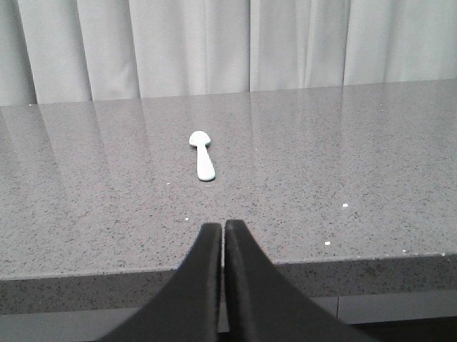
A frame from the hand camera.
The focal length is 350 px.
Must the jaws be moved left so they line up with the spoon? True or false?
true

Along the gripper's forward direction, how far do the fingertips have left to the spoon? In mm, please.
408 mm

